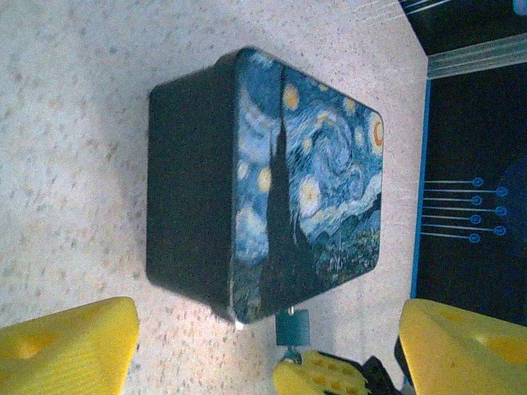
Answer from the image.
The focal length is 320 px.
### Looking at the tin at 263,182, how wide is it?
About 0.126m, judging by the image.

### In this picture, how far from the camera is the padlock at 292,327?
0.229m, roughly.

